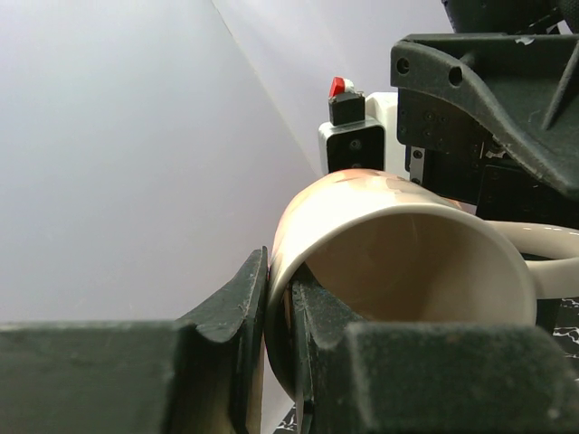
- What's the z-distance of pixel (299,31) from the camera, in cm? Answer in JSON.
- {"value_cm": 71.9}
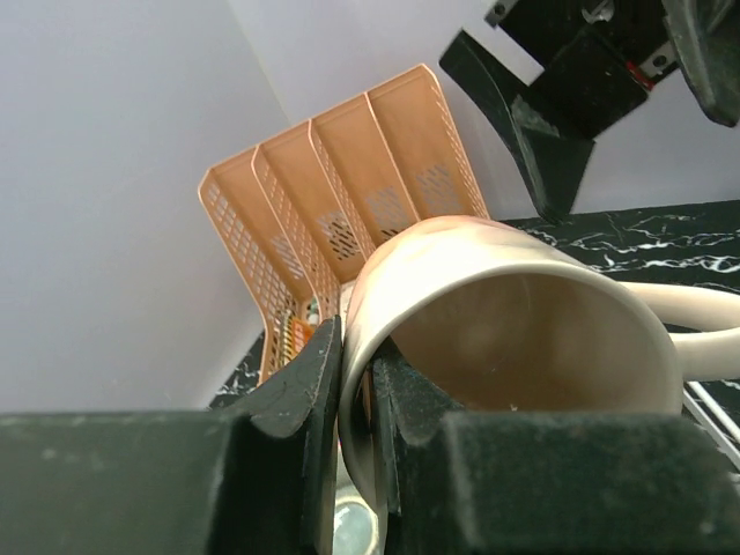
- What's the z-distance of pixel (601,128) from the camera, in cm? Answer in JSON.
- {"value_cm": 25.6}
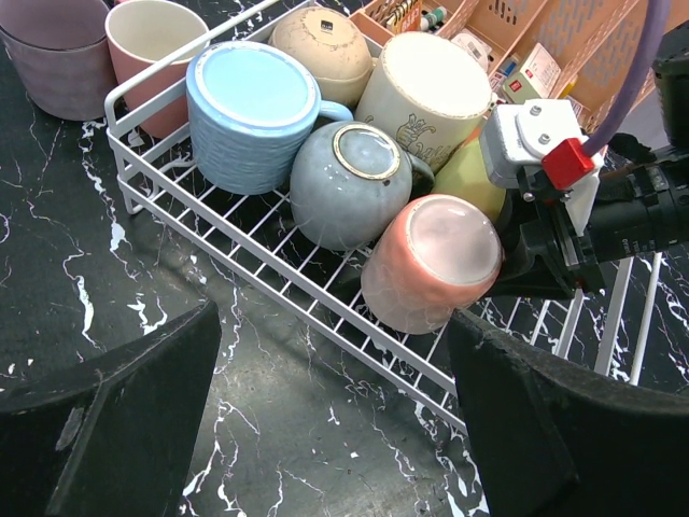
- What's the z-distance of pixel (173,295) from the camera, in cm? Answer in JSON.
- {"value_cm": 35.9}
